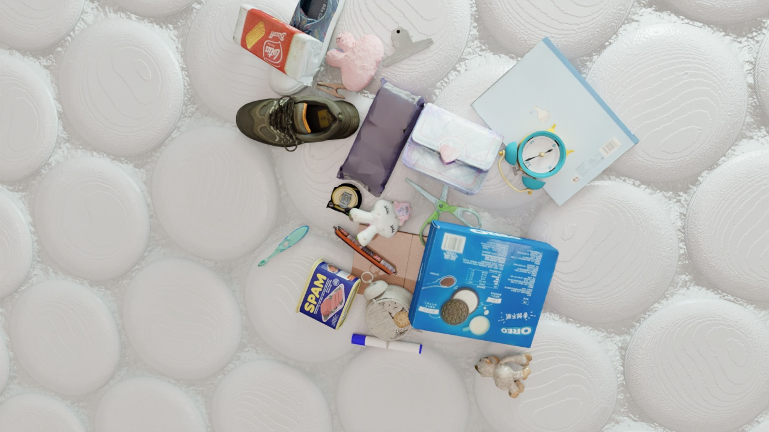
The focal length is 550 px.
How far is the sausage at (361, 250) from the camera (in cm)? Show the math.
Opposite edges: (333, 228), (395, 273)
Physical size ≈ 15.2 cm
Size in the image = √((395 − 333)² + (273 − 228)²) = 77 px
Depth = focal length × physical size ÷ size in the image = 550 × 15.2 ÷ 77 = 108.6 cm
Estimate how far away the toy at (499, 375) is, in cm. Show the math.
Opposite edges: (475, 370), (531, 370)
Physical size ≈ 10.7 cm
Size in the image = 531 − 475 = 56 px
Depth = focal length × physical size ÷ size in the image = 550 × 10.7 ÷ 56 = 105.1 cm
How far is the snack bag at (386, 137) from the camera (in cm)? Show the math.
Opposite edges: (404, 90), (359, 183)
Physical size ≈ 19.3 cm
Size in the image = √((404 − 359)² + (183 − 90)²) = 103 px
Depth = focal length × physical size ÷ size in the image = 550 × 19.3 ÷ 103 = 103.1 cm
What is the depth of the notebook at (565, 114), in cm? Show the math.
Opposite edges: (503, 74), (596, 177)
Physical size ≈ 25.2 cm
Size in the image = √((596 − 503)² + (177 − 74)²) = 139 px
Depth = focal length × physical size ÷ size in the image = 550 × 25.2 ÷ 139 = 99.7 cm
